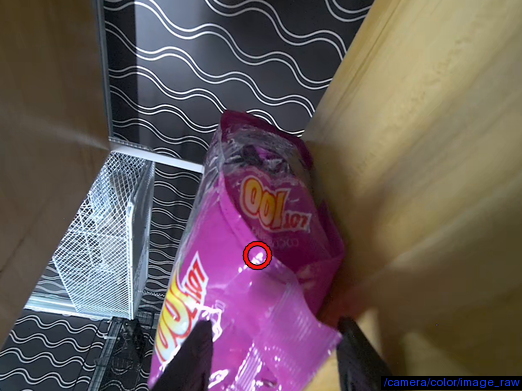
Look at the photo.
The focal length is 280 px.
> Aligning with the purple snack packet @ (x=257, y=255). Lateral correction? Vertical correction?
0.5 cm left, then 1.8 cm up
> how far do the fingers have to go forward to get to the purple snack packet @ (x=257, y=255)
around 1.6 cm
